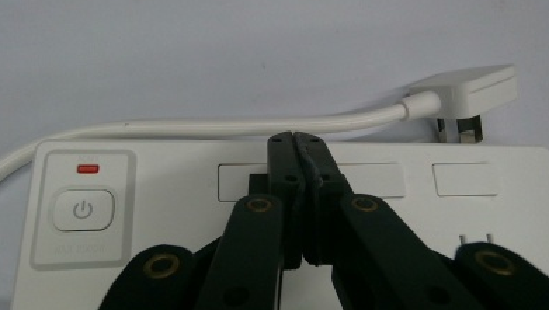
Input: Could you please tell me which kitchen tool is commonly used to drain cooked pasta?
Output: A colander
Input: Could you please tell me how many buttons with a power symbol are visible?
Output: There is one button with a power symbol.
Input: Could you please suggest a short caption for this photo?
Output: Gripper over a white power strip
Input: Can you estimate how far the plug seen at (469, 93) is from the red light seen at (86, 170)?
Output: 15.3 cm.
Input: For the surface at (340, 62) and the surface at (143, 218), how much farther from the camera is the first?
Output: 6.1 cm.
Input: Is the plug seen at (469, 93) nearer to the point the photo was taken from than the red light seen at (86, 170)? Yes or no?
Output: No.
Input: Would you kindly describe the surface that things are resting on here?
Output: They are resting on a plain, pale grey surface.
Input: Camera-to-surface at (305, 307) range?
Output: 10.6 cm.
